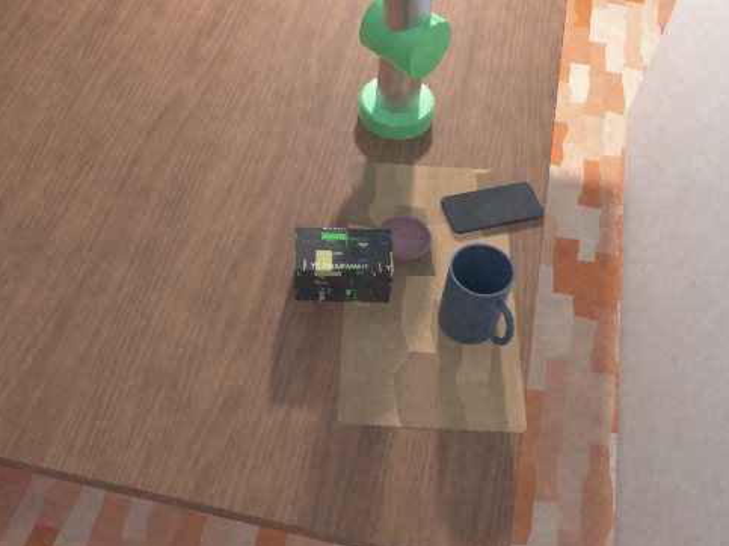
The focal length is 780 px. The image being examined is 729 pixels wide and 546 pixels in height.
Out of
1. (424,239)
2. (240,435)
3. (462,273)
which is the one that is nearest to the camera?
(240,435)

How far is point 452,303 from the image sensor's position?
978 mm

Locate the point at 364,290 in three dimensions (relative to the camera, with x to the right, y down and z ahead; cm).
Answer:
(0.0, 2.3, 103.1)

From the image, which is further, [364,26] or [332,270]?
[364,26]

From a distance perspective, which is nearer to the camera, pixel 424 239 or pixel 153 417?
pixel 153 417

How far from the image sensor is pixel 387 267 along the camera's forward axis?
100.2 centimetres

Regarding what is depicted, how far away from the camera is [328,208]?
3.767 feet

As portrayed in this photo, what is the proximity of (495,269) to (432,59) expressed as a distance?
343 millimetres

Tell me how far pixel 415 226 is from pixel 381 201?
73mm

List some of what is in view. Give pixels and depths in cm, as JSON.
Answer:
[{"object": "mug", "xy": [473, 309], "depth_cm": 96.0}, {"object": "bowl", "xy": [408, 236], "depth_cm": 112.1}, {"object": "phone", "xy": [491, 207], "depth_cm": 115.6}, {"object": "box", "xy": [343, 264], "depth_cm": 100.1}]

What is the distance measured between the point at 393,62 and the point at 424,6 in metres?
0.094

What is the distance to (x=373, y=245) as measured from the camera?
40.24 inches

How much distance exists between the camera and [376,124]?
4.001 feet

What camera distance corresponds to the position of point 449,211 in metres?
1.146

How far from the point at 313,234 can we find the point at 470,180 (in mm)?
298

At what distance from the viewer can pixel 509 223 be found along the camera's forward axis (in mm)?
1147

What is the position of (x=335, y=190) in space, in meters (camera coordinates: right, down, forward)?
(-0.043, -0.122, 1.169)

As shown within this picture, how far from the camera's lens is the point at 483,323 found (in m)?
0.986
